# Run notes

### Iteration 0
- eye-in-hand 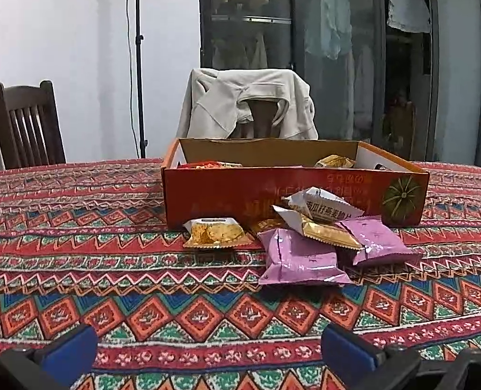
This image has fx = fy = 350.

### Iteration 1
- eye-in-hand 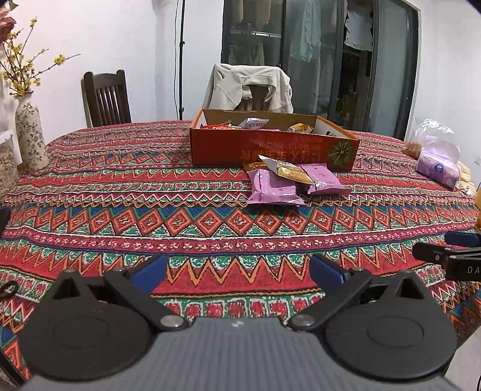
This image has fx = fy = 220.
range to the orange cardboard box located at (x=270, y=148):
39 cm.
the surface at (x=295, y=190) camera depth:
31 cm.
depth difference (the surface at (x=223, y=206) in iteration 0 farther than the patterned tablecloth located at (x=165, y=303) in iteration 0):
13 cm.
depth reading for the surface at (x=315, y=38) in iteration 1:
202 cm.
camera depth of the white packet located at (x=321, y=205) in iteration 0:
33 cm.
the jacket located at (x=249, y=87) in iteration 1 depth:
127 cm.
